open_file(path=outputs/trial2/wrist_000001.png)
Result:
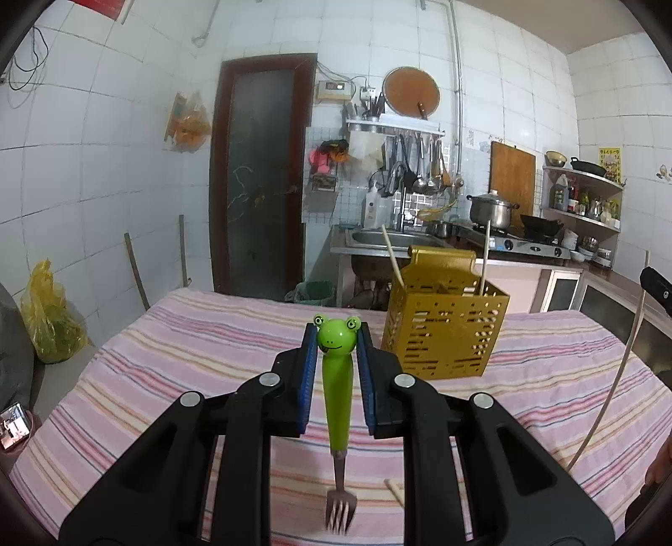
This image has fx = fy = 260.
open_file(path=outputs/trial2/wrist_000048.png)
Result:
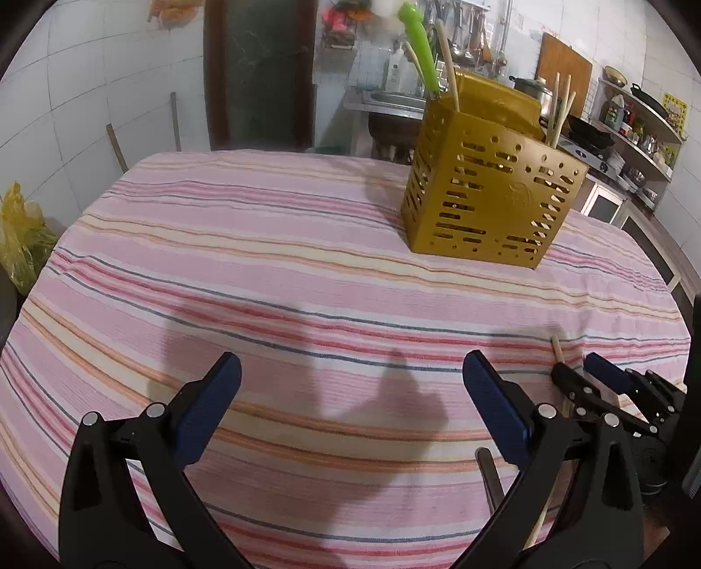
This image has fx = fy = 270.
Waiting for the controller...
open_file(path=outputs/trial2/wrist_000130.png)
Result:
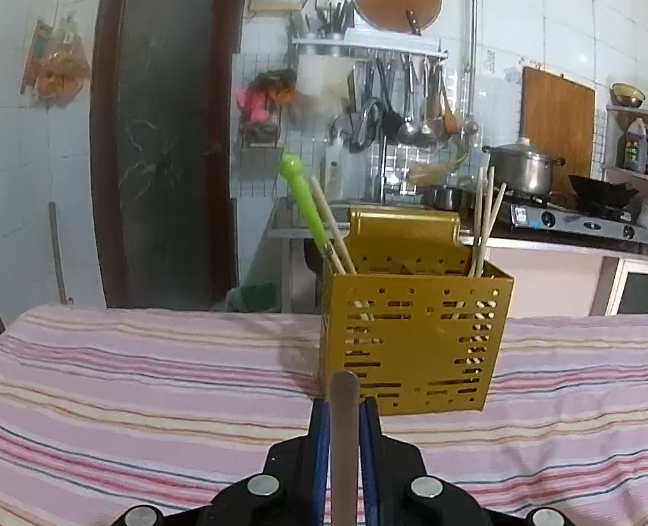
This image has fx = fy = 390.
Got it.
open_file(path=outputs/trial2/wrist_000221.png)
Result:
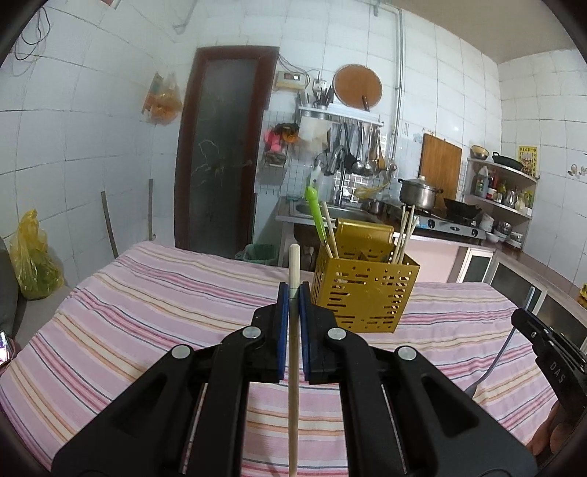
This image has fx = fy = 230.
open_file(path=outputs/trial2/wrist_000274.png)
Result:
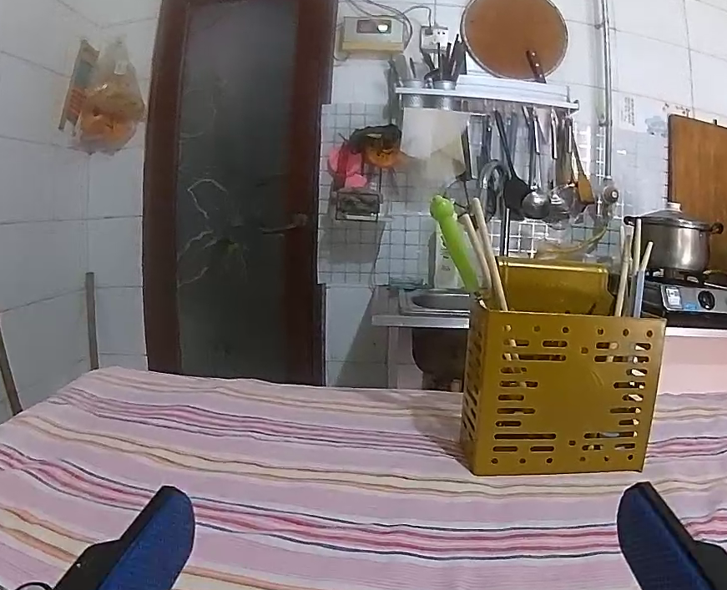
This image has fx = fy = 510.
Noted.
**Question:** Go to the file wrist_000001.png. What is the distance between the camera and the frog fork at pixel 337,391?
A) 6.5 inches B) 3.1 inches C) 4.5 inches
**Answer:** C) 4.5 inches

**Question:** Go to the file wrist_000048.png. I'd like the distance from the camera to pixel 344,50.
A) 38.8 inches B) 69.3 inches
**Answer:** A) 38.8 inches

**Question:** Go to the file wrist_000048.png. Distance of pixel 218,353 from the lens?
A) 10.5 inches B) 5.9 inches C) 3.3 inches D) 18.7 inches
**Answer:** B) 5.9 inches

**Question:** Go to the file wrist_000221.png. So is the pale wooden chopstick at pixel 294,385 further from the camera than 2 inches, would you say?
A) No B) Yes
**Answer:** B) Yes

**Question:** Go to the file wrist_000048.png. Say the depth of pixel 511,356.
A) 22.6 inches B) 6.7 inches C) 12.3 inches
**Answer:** B) 6.7 inches

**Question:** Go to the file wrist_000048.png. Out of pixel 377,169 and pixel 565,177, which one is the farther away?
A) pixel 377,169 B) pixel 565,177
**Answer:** A) pixel 377,169

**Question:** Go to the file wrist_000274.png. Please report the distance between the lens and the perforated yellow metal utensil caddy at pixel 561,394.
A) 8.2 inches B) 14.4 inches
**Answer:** B) 14.4 inches

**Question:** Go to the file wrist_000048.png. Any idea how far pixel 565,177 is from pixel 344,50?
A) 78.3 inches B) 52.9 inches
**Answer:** B) 52.9 inches

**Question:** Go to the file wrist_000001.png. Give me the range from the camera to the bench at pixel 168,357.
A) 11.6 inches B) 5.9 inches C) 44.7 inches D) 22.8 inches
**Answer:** A) 11.6 inches

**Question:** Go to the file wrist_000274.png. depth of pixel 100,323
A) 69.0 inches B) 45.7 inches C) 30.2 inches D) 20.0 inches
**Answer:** A) 69.0 inches

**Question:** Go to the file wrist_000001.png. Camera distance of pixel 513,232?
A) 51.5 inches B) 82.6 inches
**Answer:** A) 51.5 inches

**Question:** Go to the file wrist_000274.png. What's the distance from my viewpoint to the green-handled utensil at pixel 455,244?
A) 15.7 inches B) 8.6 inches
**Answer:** A) 15.7 inches

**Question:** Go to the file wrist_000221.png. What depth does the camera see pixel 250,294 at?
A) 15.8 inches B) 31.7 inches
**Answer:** A) 15.8 inches

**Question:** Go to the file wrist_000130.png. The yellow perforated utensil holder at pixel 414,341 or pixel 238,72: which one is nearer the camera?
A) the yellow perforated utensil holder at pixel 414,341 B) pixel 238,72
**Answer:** A) the yellow perforated utensil holder at pixel 414,341

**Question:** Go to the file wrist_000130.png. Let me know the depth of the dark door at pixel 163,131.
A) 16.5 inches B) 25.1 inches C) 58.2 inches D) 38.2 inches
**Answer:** C) 58.2 inches

